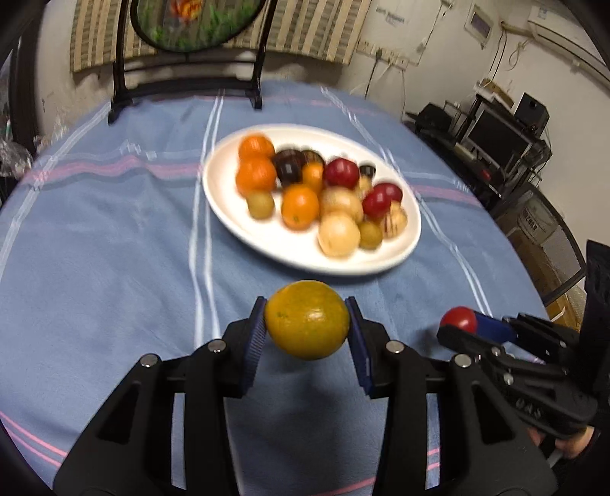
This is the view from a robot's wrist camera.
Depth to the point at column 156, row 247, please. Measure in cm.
17.8 centimetres.
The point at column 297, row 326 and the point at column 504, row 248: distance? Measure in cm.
45.1 centimetres.
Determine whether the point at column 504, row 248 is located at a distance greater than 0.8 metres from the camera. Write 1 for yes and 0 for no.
0
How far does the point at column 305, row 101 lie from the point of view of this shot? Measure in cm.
51.5 centimetres.
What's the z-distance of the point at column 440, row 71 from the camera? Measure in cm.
100.2 centimetres.
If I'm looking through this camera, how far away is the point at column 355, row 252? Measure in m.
0.229 metres.
